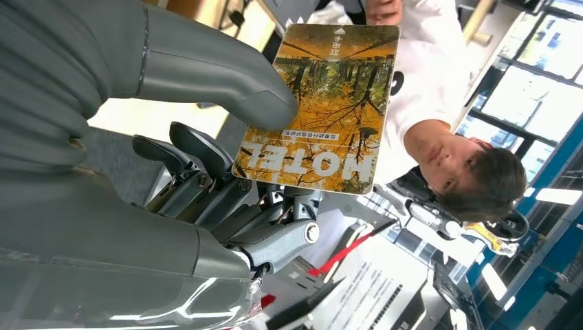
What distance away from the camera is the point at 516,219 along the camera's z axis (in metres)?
1.76

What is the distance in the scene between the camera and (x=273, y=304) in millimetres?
1311
